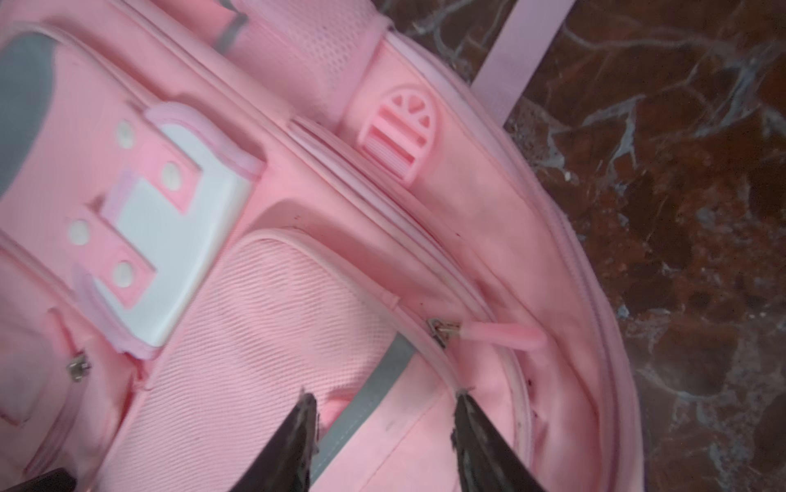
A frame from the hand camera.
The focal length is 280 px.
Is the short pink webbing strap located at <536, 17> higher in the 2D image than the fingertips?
yes
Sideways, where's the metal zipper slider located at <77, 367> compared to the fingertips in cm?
16.8 to the left
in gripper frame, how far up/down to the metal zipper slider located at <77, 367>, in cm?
3.4 down
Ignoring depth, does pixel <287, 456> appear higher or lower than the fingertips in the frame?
lower
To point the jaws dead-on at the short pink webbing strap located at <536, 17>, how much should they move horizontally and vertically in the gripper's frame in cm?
8.1 to the right, then 12.5 up
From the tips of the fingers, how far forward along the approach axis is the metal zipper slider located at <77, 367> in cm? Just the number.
4.3
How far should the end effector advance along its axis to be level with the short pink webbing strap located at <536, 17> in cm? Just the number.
12.3
